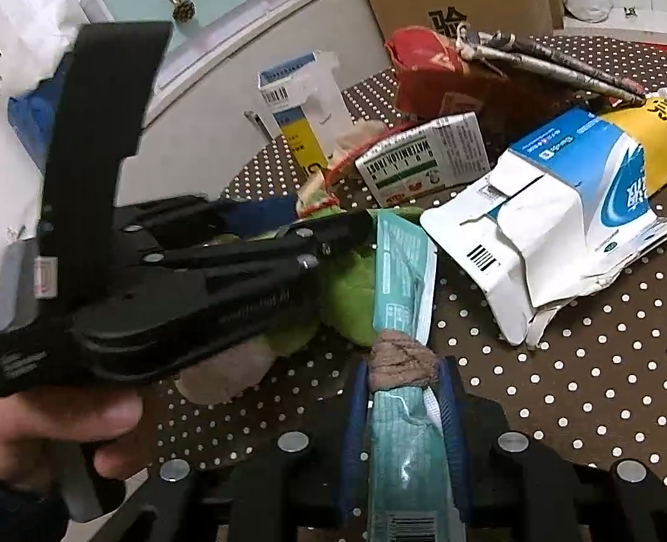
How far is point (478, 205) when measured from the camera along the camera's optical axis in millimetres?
167

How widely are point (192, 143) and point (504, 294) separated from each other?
2.193 ft

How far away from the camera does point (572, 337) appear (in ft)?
0.484

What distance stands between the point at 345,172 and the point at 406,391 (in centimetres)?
18.4

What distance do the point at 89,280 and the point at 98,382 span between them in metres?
0.031

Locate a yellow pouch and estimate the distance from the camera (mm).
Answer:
[662,139], 144 mm

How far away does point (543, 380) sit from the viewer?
144 millimetres

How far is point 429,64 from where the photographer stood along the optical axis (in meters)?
0.185

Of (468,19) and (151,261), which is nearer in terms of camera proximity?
(151,261)

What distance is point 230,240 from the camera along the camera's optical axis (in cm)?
19.4

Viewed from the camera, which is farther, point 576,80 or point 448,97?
point 448,97

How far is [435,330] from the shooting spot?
0.601 ft

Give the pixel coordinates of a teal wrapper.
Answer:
[411,489]

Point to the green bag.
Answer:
(351, 298)

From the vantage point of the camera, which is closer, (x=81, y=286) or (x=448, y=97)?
(x=81, y=286)

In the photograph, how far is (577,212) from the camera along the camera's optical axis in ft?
0.465

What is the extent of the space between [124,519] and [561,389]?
15.8 cm

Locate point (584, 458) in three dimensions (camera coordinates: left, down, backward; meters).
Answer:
(-0.094, 0.075, -0.116)

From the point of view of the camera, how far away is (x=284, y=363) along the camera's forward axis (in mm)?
211

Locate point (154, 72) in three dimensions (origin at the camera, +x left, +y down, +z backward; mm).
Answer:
(50, -52, -87)
